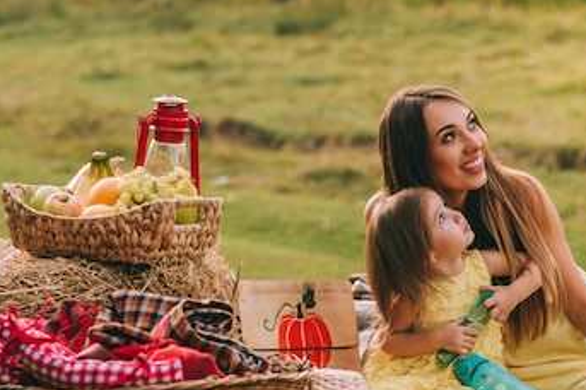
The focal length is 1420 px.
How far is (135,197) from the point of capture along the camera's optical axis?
577cm

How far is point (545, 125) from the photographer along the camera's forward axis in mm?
15397

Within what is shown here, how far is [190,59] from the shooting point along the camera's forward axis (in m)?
21.0

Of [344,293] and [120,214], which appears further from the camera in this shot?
[344,293]

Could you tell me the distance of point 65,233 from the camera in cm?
575

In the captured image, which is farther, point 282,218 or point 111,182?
point 282,218

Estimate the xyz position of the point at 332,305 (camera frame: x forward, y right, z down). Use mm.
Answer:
(6616, 183, 514)

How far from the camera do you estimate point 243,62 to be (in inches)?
811

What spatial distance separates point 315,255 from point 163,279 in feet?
18.7

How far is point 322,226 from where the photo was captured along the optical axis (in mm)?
12451

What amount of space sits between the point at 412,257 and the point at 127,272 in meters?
1.23

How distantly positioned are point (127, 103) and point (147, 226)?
13.2 meters

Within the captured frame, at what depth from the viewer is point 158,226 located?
18.7 ft

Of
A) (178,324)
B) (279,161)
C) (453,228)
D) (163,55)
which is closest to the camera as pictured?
(178,324)

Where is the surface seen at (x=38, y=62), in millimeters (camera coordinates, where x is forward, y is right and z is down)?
(22073, -3905, -2031)

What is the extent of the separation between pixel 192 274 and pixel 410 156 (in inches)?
48.1

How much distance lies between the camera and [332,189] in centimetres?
1432

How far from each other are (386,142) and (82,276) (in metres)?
1.61

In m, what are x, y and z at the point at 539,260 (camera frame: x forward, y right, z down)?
(6.39, 1.11, 0.30)

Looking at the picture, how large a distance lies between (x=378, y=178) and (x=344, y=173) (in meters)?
0.48

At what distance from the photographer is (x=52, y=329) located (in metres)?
5.34

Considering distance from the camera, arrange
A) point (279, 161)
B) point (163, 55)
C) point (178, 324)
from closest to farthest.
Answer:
point (178, 324), point (279, 161), point (163, 55)

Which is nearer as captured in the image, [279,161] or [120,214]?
[120,214]
